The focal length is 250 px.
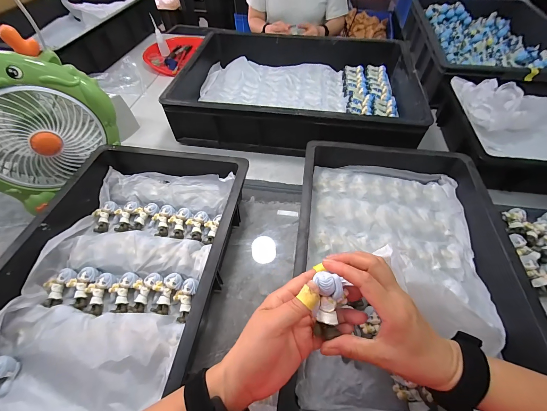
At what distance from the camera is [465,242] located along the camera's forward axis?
1.392ft

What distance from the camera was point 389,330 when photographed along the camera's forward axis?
0.228 meters

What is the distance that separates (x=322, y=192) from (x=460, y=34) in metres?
0.777

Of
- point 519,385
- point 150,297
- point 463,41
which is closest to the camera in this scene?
point 519,385

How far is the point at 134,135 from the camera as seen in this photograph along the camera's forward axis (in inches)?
25.92

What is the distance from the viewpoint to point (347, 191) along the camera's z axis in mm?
511

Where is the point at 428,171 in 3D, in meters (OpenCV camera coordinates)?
(0.307, -0.067, 0.494)

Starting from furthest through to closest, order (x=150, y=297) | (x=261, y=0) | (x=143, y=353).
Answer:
1. (x=261, y=0)
2. (x=150, y=297)
3. (x=143, y=353)

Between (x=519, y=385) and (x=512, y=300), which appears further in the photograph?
(x=512, y=300)

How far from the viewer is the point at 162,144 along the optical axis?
0.648 m

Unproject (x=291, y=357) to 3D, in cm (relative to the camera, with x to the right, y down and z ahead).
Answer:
(1.7, 14.7, 24.1)

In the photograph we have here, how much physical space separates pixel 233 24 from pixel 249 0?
1.193 meters

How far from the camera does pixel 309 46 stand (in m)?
0.759

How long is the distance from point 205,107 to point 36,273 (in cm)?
41.3

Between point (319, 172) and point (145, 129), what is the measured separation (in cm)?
48.5

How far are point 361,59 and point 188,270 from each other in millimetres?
757

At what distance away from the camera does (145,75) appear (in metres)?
0.805

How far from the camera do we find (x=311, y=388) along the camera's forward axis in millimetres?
328

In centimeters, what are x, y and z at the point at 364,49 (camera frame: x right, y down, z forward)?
(27.2, -46.5, 74.2)

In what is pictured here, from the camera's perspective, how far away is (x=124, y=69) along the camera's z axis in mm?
786

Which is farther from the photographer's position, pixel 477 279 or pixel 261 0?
pixel 261 0

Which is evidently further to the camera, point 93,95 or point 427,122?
point 427,122

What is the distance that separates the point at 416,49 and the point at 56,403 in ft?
3.882
